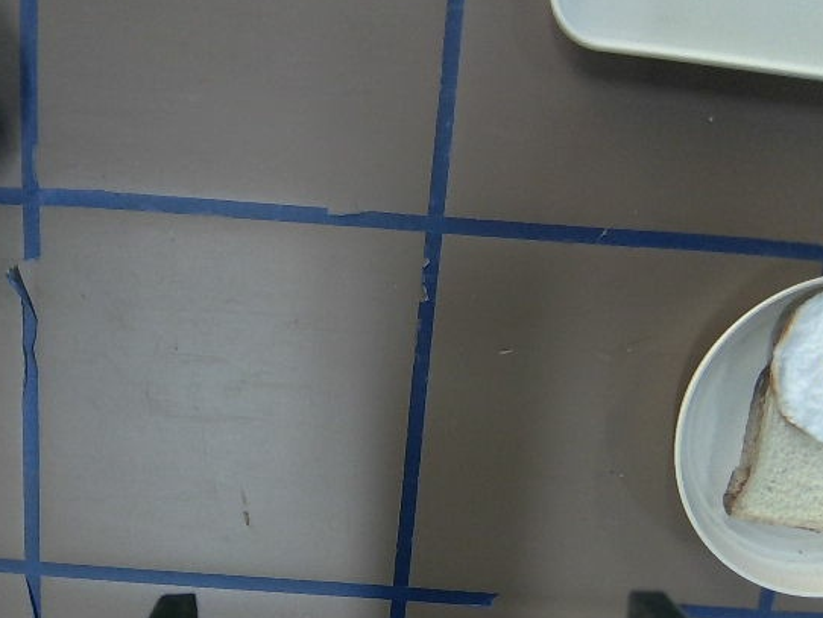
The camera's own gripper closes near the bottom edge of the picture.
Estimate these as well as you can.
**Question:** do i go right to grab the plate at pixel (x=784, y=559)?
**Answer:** Yes

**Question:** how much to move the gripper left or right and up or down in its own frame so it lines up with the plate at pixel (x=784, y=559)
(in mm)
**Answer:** Right 260 mm and down 102 mm

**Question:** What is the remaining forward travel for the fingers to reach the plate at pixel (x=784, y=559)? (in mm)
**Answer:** 278 mm

